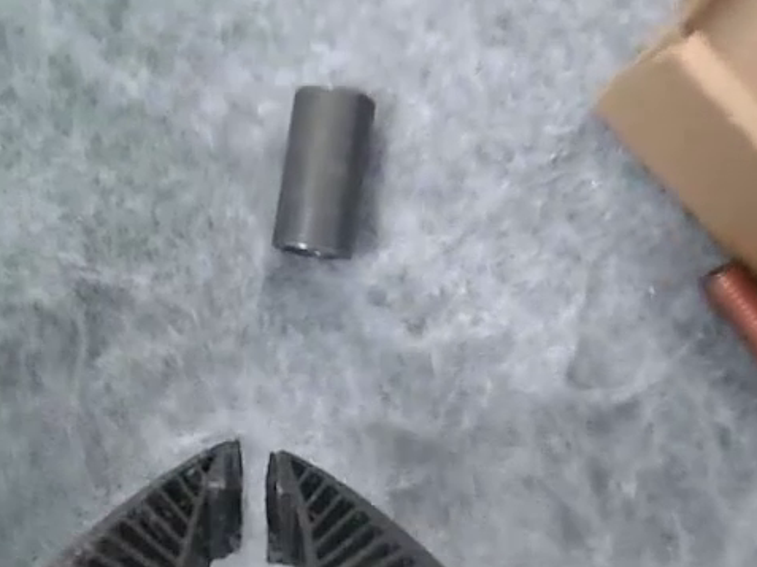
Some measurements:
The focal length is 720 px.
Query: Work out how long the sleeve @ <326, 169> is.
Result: Approximately 3.7 cm.
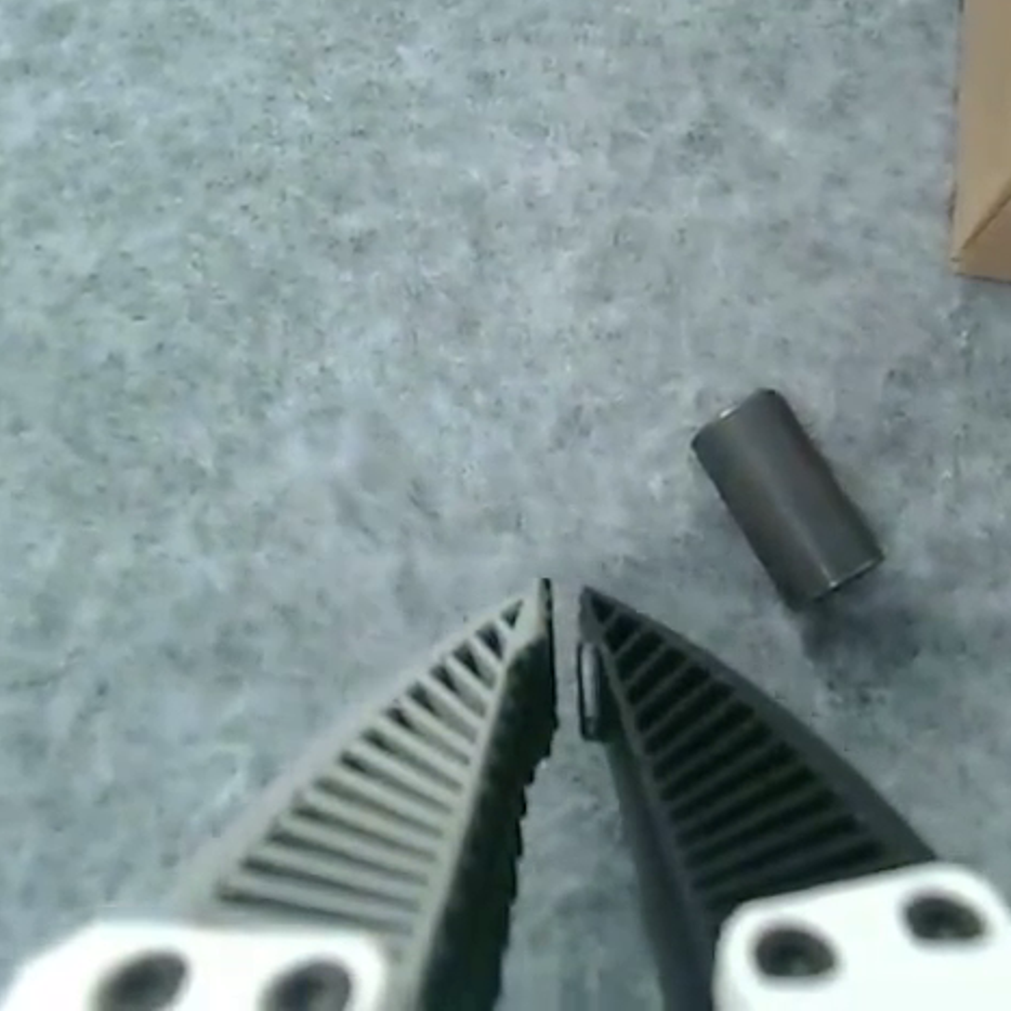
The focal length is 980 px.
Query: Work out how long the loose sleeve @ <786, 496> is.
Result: Approximately 3.4 cm.
